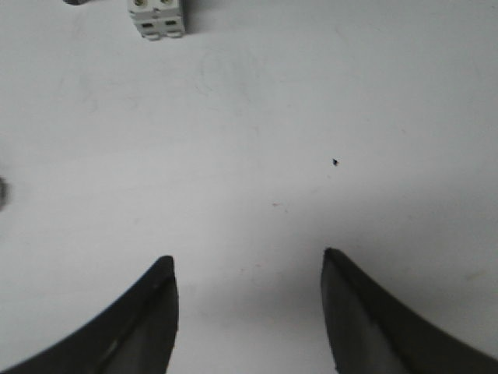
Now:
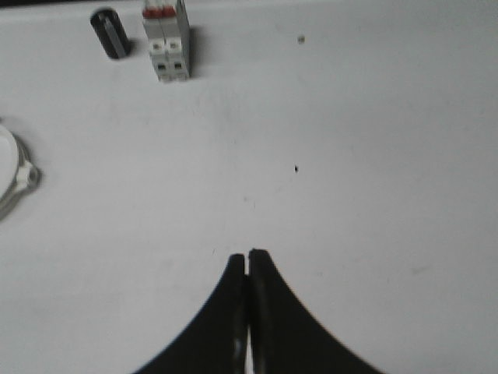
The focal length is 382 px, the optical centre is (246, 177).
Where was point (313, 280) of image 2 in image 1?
hidden
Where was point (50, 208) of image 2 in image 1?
[29, 233]
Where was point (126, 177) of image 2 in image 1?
[120, 184]
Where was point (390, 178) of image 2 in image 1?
[447, 169]
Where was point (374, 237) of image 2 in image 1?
[427, 246]
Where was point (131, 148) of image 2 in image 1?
[118, 141]
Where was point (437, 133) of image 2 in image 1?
out of view
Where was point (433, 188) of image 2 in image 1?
[494, 181]
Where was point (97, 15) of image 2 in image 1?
out of view
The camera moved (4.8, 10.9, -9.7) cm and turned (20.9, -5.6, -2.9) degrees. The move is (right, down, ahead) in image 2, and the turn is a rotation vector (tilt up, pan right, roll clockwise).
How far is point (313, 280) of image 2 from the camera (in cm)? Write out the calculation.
In image 1: hidden, so can't triangulate
Estimated depth ≈ 32.7 cm
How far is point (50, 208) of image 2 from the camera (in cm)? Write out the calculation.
In image 1: (29, 233)
Lens distortion: small
With the camera's turn undone = (29, 233) rotated by (-20.9, 5.6, 2.9) degrees = (47, 372)
Disparity in y = 372 - 208 = 164 px
Pixels from centre = 372 - 177 = 195 px
Depth = (focal length * move down - pixels from centre * move ahead) / disparity = (382 * 10.9 - 195 * (-9.7)) / 164 = (4163.8 - (-1891.5)) / 164 = 6055.3 / 164 = 36.9 cm
